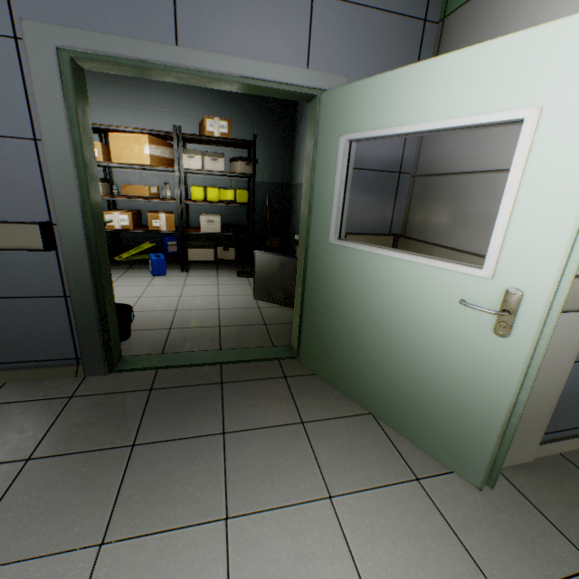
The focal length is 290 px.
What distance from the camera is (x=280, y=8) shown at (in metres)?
1.78

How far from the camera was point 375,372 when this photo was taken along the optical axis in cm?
188

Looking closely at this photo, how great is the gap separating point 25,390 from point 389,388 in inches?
97.3

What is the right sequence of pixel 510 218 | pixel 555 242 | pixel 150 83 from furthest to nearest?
pixel 150 83 > pixel 510 218 > pixel 555 242

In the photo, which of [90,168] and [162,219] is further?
[162,219]

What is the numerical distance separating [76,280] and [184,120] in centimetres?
417

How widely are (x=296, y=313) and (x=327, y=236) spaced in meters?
0.84

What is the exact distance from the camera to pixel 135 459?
5.13ft

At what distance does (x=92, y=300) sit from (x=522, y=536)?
9.02ft

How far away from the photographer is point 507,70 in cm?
115

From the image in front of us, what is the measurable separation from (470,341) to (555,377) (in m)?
0.56

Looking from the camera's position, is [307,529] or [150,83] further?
[150,83]

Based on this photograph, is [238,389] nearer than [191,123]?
Yes

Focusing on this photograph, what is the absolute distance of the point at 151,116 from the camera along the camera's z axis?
4.87 m

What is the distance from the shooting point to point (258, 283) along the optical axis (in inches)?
143

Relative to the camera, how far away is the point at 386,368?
1814 mm

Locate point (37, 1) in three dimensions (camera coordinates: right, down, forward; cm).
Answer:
(-133, -152, 153)

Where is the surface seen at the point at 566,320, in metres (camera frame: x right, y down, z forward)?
(1.33, 0.15, 1.39)

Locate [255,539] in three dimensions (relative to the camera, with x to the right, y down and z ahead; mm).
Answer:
(-145, 1068, 1236)

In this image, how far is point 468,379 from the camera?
1.44 meters

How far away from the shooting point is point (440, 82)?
4.41 ft

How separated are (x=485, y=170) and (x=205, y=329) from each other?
2684 mm

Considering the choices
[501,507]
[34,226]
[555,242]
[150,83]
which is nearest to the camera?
[555,242]
